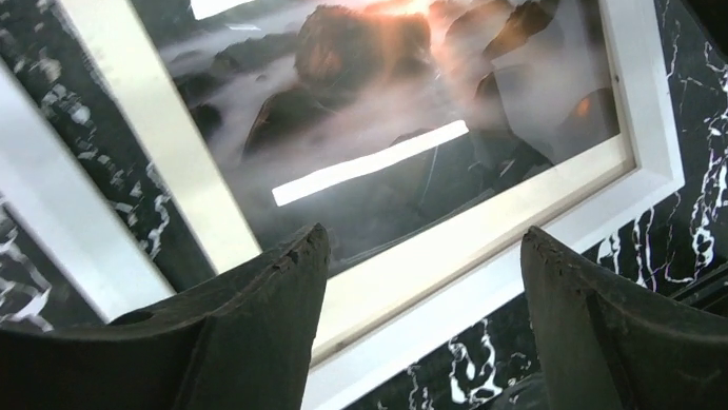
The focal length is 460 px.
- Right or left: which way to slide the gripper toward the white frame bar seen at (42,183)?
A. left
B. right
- A
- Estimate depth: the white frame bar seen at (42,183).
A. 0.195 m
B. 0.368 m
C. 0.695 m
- A
